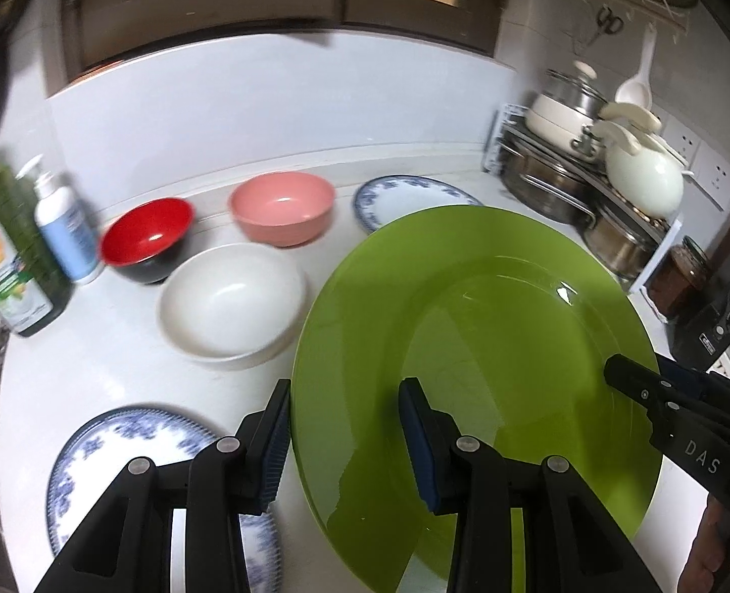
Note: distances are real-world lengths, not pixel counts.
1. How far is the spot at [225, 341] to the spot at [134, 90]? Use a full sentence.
The vector from the spot at [225, 341] to the spot at [134, 90] has a length of 28.9 cm.
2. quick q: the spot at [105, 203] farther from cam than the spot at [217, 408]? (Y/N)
Y
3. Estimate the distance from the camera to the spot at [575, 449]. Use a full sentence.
By my estimate, the spot at [575, 449] is 11.7 cm from the camera.
